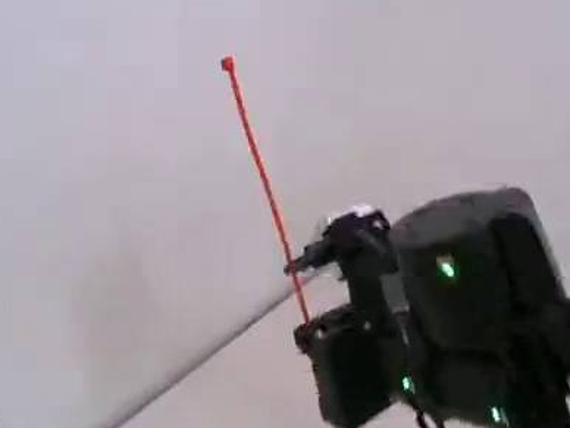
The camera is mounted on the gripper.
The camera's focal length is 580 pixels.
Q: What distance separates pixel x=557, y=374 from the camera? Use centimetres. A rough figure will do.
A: 27
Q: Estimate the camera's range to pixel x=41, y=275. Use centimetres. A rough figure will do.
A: 53
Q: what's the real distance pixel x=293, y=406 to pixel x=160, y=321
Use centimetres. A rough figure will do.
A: 21
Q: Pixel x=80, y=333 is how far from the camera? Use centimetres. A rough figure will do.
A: 60
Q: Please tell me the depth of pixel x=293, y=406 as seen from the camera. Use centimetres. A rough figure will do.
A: 75
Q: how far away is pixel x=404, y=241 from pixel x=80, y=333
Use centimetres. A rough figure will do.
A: 44
